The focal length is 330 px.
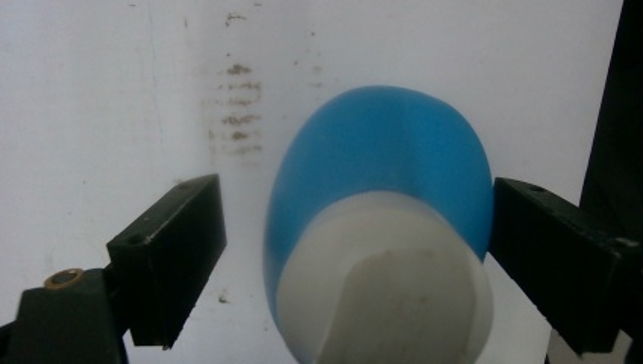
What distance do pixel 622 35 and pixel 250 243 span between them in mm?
281

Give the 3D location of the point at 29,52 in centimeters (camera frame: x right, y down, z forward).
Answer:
(-21.4, -9.5, 23.9)

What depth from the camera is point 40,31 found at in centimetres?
23.5

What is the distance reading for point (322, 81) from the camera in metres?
0.222

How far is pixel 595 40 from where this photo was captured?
0.656ft

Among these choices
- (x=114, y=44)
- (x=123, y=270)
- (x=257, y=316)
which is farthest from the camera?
(x=257, y=316)

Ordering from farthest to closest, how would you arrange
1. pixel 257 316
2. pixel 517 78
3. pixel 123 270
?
pixel 257 316, pixel 517 78, pixel 123 270

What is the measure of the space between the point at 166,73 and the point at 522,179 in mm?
258

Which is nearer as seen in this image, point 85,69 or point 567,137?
point 567,137

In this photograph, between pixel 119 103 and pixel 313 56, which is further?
pixel 119 103

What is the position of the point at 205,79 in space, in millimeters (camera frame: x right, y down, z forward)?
(-82, -72, 230)

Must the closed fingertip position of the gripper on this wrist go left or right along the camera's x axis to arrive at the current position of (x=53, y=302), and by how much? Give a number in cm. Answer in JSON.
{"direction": "left", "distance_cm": 5.7}

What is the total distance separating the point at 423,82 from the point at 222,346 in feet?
0.863

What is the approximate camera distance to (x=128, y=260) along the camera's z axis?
0.066 m

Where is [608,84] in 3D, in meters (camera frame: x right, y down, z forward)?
(0.181, -0.062, 0.206)

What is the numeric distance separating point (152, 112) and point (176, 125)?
20mm

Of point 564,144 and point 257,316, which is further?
point 257,316

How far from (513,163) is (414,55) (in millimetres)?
98

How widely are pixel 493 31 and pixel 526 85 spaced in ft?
0.134

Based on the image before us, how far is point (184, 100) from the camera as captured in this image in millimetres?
235

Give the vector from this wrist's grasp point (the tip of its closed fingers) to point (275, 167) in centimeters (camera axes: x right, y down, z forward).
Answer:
(-4.3, -1.8, 12.5)

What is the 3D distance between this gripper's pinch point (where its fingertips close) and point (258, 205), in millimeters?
145

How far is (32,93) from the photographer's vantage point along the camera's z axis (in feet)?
0.807

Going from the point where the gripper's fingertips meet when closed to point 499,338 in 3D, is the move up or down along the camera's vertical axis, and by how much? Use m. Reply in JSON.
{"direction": "down", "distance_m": 0.113}

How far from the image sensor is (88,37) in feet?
0.761

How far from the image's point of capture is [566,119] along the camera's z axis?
0.211 meters

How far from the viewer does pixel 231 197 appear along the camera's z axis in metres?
0.248
